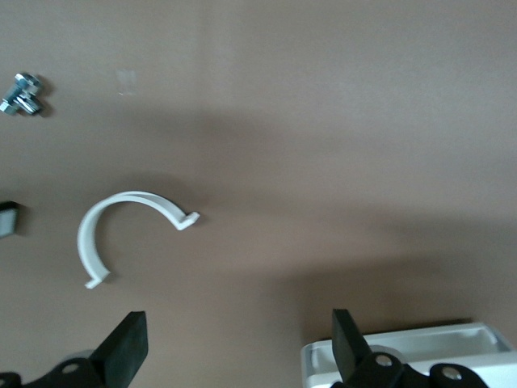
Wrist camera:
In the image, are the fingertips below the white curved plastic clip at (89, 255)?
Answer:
yes
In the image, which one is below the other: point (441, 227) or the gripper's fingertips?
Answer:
the gripper's fingertips
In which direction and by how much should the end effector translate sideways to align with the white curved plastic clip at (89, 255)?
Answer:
9.3 in left
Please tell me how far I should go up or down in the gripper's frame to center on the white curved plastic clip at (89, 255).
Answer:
1.7 in down
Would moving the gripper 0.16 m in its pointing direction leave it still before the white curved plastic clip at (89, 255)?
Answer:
yes
